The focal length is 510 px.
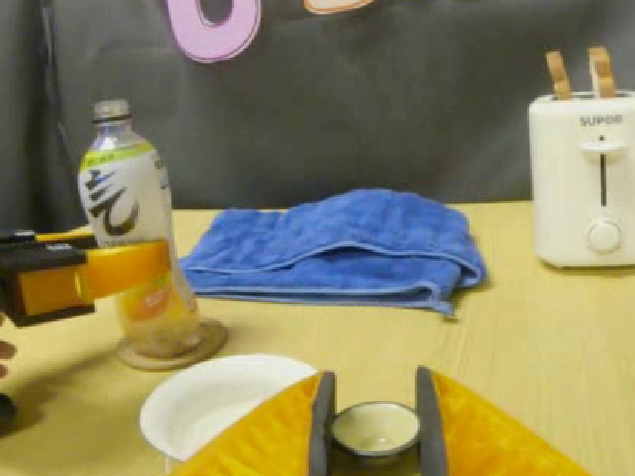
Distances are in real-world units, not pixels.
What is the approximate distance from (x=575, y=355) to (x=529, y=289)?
0.401ft

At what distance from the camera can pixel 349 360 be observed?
353 millimetres

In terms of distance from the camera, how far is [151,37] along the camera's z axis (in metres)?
0.947

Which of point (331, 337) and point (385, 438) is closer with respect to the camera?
point (385, 438)

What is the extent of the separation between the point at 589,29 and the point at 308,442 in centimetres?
71.8

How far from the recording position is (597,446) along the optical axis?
0.208 metres

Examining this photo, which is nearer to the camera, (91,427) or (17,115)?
(91,427)

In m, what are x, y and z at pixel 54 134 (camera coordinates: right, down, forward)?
(-0.698, -0.280, 1.142)

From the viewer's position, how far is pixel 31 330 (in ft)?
1.524

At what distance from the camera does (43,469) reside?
0.246 m

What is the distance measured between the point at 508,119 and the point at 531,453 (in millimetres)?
691

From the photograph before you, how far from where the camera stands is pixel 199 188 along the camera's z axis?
3.351ft

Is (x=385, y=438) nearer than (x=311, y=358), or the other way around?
(x=385, y=438)

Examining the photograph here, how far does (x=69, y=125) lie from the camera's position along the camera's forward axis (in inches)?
45.22

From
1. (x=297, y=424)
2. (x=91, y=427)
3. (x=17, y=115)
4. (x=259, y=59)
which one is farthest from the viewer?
(x=17, y=115)

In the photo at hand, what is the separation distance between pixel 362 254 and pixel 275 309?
0.334 ft

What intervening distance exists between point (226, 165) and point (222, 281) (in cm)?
50.9

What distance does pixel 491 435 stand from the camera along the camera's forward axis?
107mm

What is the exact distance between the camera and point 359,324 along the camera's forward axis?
0.406 m

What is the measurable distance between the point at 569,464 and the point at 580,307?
309 mm

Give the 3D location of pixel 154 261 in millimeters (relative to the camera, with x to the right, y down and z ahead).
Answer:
(-114, 21, 335)

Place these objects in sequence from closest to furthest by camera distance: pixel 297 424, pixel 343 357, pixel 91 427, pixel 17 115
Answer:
pixel 297 424 < pixel 91 427 < pixel 343 357 < pixel 17 115

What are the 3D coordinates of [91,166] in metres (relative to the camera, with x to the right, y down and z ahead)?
(-0.164, -0.053, 0.327)
